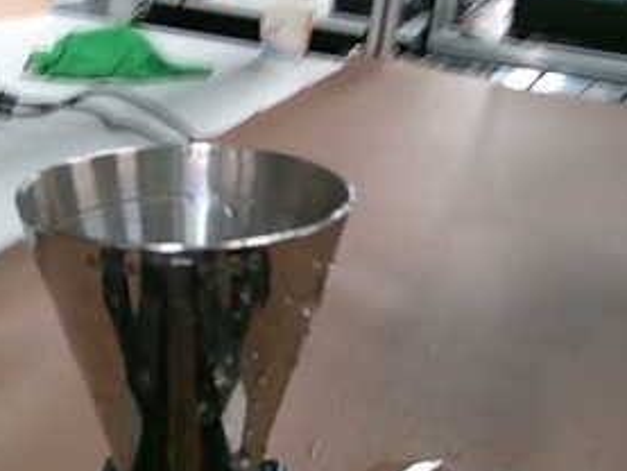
Please tell me the depth of the surface at <453, 28> as seen from the camera. Roughly is fine. Roughly 209 centimetres.
Please tell me the depth of the surface at <225, 442> as seen from the camera. Roughly is fine. Roughly 12 centimetres.
Please tell me the depth of the surface at <28, 191> as seen from the camera. Roughly is fine. Roughly 12 centimetres.
Please tell me the depth of the surface at <21, 379> as seen from the camera. Roughly is fine. Roughly 39 centimetres.
Please tell me the depth of the surface at <55, 14> as seen from the camera. Roughly is fine. Roughly 152 centimetres.
Please tell me the depth of the surface at <82, 66> as seen from the camera. Roughly is fine. Roughly 107 centimetres.
how far is the surface at <453, 28> from the surface at <82, 66> in real life
Roughly is fine. About 123 centimetres apart.
